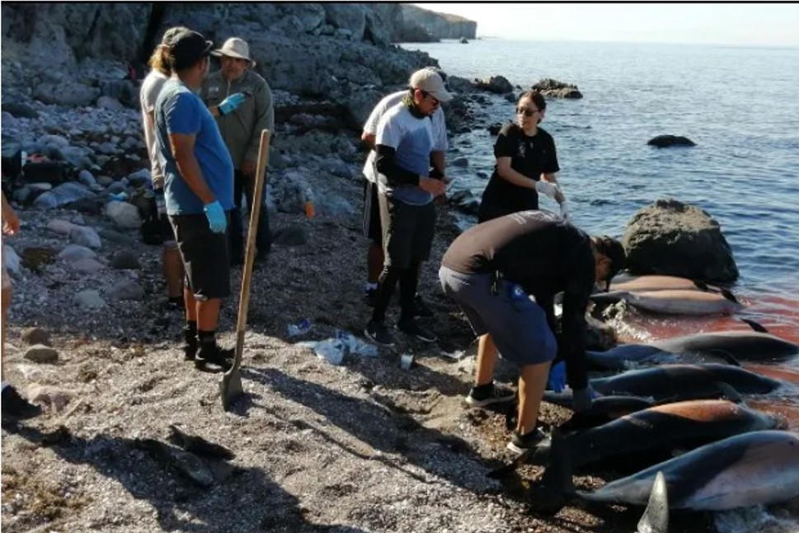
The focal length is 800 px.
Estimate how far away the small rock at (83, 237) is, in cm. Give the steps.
Endpoints: (70, 232), (101, 243)
True size ~ 34.9 cm
Size in the image = sqrt((101 - 70)**2 + (243 - 232)**2) = 33 px
Distance from the camera = focal length * true size / size in the image = 800 * 34.9 / 33 = 846.1 cm
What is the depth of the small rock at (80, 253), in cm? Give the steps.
Endpoints: (58, 256), (95, 252)
True size ~ 37.1 cm
Size in the image = sqrt((95 - 58)**2 + (256 - 252)**2) = 37 px
Distance from the camera = focal length * true size / size in the image = 800 * 37.1 / 37 = 802.2 cm
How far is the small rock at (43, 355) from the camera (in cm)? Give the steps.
Endpoints: (26, 351), (58, 358)
True size ~ 24.7 cm
Size in the image = sqrt((58 - 26)**2 + (358 - 351)**2) = 33 px
Distance from the camera = focal length * true size / size in the image = 800 * 24.7 / 33 = 598.8 cm
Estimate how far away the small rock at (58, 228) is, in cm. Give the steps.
Endpoints: (47, 223), (72, 229)
True size ~ 27.6 cm
Size in the image = sqrt((72 - 47)**2 + (229 - 223)**2) = 26 px
Distance from the camera = focal length * true size / size in the image = 800 * 27.6 / 26 = 849.2 cm
